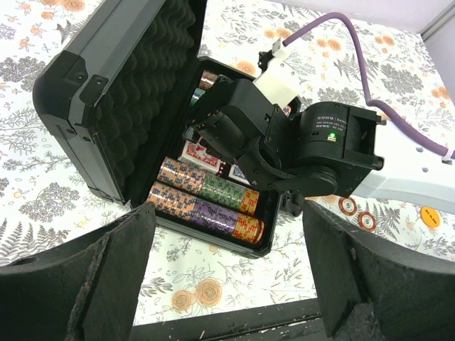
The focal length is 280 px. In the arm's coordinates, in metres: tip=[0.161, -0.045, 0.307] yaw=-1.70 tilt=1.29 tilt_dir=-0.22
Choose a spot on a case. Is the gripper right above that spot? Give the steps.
Case: pixel (112, 96)
Spot straight below the gripper: (174, 262)
Offset right in the image ≈ -0.086 m
Offset up in the image ≈ 0.126 m
Image right, in the arm's axes = (cos(yaw), sin(yaw)) = (cos(-1.70), sin(-1.70)) = (-0.129, -0.992)
Image up, in the arm's axes = (-sin(yaw), cos(yaw)) = (0.992, -0.129)
Move = offset right × image right + offset up × image up = -0.086 × (-0.129, -0.992) + 0.126 × (0.992, -0.129) = (0.136, 0.069) m
Target = tip + move = (0.161, -0.045) + (0.136, 0.069) = (0.297, 0.024) m
Length of the move = √(0.136² + 0.069²) = 0.153 m
Lined up (within 0.02 m)? 0.153 ≥ 0.02, so no
